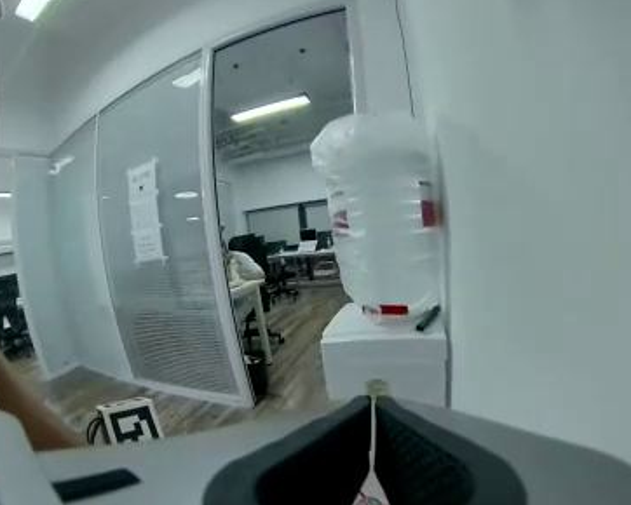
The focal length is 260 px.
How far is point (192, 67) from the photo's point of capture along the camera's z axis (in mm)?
1521

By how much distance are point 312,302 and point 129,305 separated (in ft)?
8.126

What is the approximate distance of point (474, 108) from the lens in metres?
0.205

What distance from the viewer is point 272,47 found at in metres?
2.753

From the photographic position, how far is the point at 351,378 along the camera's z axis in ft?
1.770

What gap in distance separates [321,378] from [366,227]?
1.625 m

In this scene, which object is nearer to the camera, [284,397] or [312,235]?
[284,397]

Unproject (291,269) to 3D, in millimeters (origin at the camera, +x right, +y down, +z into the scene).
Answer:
(-421, 291, 4733)

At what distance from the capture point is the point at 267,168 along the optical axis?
4447mm

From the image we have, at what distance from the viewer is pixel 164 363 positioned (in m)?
1.842

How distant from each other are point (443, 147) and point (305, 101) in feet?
11.075

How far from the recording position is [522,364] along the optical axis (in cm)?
13.3

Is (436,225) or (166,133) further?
(166,133)

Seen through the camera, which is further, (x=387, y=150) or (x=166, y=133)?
(x=166, y=133)

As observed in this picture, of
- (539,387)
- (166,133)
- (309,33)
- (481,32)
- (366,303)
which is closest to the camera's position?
(539,387)

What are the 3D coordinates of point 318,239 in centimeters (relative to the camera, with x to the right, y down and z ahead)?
(3.9, -21.9, 441.7)

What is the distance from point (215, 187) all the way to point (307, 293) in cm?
317.4

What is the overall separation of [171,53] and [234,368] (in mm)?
2176

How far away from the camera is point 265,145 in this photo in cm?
438.0

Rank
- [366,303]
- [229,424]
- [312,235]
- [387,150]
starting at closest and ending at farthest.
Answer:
[387,150]
[366,303]
[229,424]
[312,235]

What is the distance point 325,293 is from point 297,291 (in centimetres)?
51.8

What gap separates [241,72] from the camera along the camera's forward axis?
3065 millimetres

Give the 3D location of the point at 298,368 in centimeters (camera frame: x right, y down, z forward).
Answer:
(-15.4, 92.0, 202.2)
